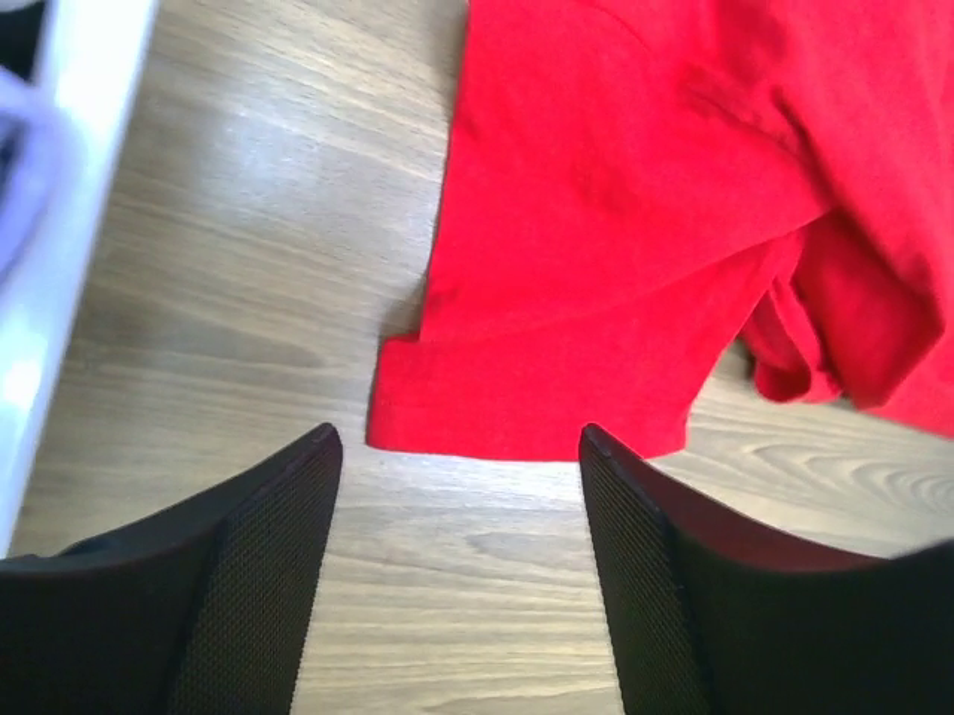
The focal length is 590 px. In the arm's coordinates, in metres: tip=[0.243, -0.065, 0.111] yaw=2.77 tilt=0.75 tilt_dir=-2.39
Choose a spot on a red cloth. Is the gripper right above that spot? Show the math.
Red cloth: pixel (683, 175)
Spot straight below the gripper: (375, 362)
Gap right in the image: about 0.126 m
Gap up in the image: about 0.076 m
Image right, in the arm's axes = (cos(yaw), sin(yaw)) = (cos(2.77), sin(2.77)) = (-0.932, 0.363)
Image up, in the arm's axes = (-sin(yaw), cos(yaw)) = (-0.363, -0.932)
Move = gap right * image right + gap up * image up = 0.126 * (-0.932, 0.363) + 0.076 * (-0.363, -0.932) = (-0.145, -0.025) m
Target = tip + move = (0.243, -0.065) + (-0.145, -0.025) = (0.098, -0.090) m
Length of the move = sqrt((-0.145)^2 + (-0.025)^2) = 0.147 m
Lined up (within 0.02 m)? 0.147 >= 0.02, so no
